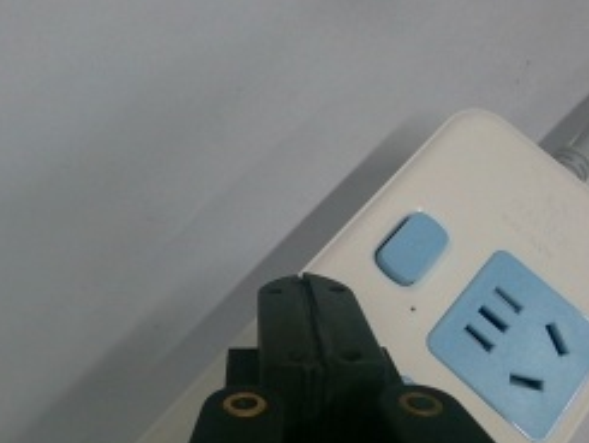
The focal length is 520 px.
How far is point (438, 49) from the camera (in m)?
0.18
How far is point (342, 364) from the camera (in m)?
0.07
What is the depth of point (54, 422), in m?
0.13
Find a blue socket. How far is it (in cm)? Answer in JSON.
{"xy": [518, 345], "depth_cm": 12.0}
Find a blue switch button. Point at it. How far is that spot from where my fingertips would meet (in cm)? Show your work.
Where the fingertips would meet: pixel (299, 316), depth ≈ 11.2 cm
Blue switch button: pixel (409, 249), depth ≈ 12.5 cm
Forward = object depth − fingertip depth = 12.5 − 11.2 = 1.3 cm
Right of the fingertips ≈ 2.8 cm
Down from the fingertips ≈ -1.5 cm
Distance = √(forward² + right² + down²) = √(1.3² + 2.8² + (-1.5)²) = 3.4 cm
